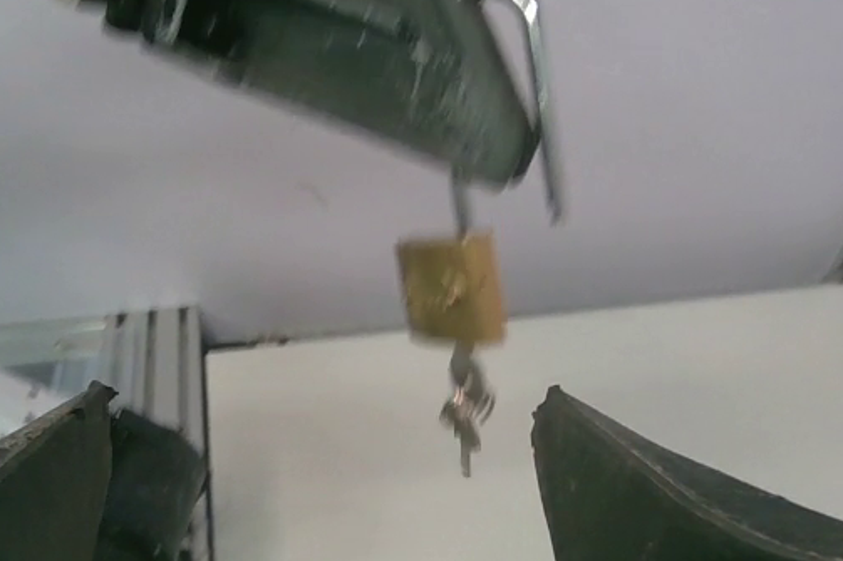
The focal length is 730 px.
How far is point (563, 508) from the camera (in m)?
0.129
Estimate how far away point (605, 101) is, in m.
0.641
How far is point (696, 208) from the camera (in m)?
0.731
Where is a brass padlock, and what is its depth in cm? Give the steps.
Position in the image: (453, 293)
Edge pixels: (445, 238), (460, 344)
Size in pixels = sqrt((460 - 445)**2 + (344 - 238)**2) = 107 px
Physical size ~ 2.5 cm
Distance from the camera = focal length * physical size / size in pixels = 730 * 2.5 / 107 = 17.1 cm
